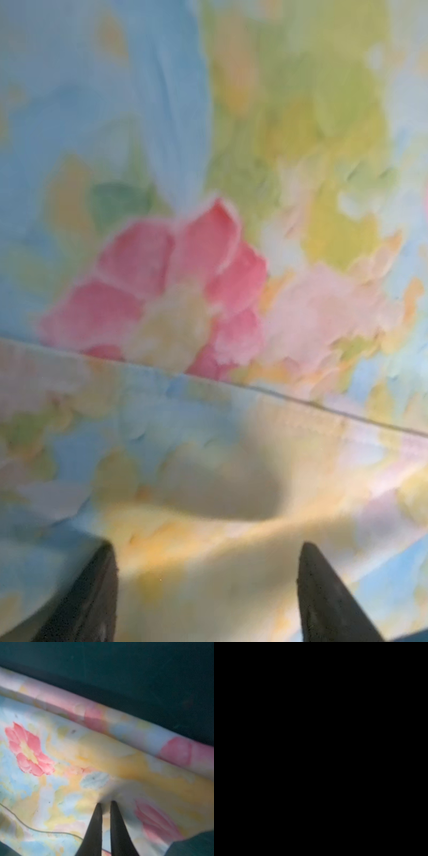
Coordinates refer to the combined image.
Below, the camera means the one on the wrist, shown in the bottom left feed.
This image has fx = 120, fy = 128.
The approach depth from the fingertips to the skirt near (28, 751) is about 0.024 metres.
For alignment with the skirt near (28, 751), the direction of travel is left.
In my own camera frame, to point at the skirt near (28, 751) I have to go up.
